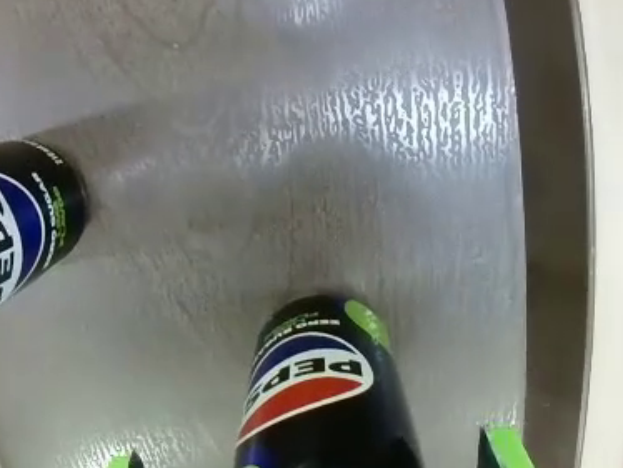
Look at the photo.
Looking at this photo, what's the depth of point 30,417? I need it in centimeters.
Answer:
Roughly 24.8 centimeters.
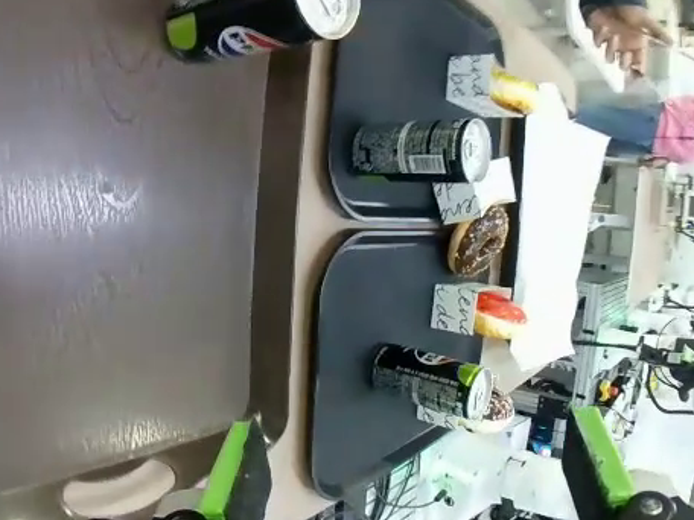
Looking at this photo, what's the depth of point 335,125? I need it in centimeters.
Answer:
Roughly 45.6 centimeters.
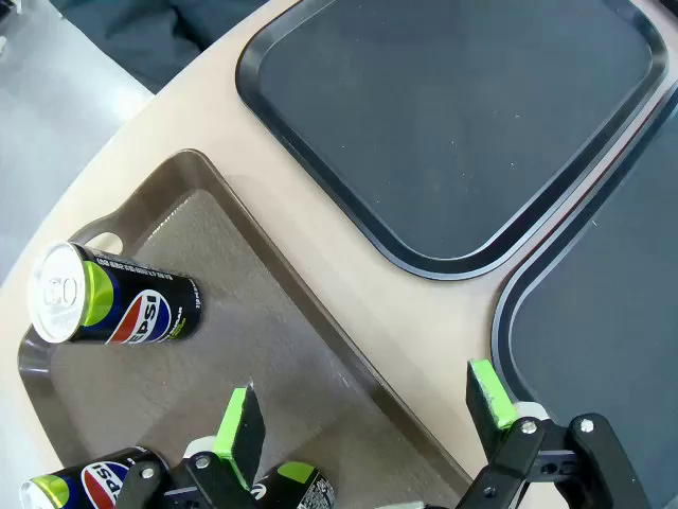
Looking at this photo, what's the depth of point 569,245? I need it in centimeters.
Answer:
Roughly 22.4 centimeters.
